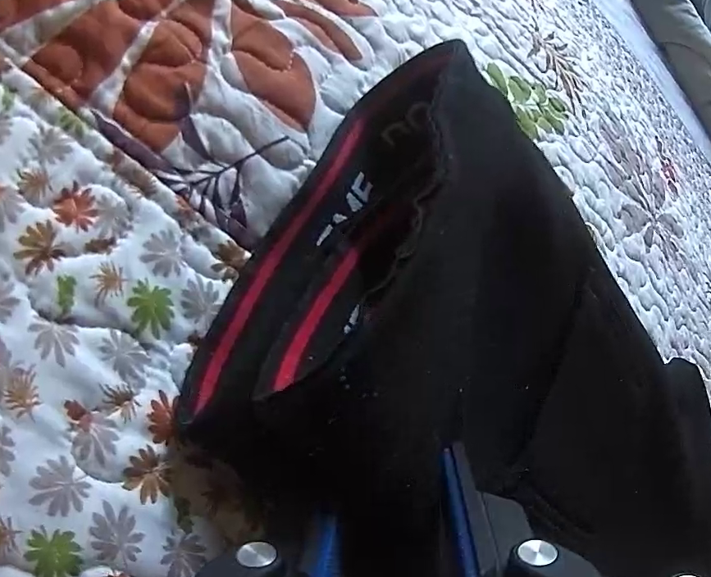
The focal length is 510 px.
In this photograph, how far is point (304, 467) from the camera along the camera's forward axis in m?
0.097

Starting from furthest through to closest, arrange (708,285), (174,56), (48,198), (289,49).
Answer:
(708,285) → (289,49) → (174,56) → (48,198)

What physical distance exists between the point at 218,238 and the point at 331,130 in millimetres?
60

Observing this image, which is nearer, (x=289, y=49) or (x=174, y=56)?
(x=174, y=56)

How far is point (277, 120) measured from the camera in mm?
162

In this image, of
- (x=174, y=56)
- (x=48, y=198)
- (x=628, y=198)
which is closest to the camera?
(x=48, y=198)

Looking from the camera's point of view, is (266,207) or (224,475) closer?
(224,475)

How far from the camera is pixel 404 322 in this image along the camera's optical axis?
9.8 cm

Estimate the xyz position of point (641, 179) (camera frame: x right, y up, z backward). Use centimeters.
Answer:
(25.3, 10.3, -39.2)

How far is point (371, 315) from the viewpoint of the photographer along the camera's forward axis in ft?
0.313

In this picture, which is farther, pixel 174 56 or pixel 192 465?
pixel 174 56

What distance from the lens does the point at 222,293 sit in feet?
0.464

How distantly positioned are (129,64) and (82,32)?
2.0cm

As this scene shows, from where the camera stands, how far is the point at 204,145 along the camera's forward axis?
0.481 feet

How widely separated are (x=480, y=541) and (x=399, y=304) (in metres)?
0.047

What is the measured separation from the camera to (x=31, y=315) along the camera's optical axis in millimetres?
104

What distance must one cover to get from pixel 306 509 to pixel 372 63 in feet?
0.580

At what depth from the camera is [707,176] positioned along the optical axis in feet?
2.113

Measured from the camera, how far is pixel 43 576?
8.5 centimetres

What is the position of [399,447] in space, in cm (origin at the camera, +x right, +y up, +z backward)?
(0.8, -3.0, -9.3)

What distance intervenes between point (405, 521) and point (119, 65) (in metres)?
0.149

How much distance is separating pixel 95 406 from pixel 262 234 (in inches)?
2.80

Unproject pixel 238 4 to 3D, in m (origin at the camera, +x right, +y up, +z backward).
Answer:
(-0.045, 0.107, -0.164)
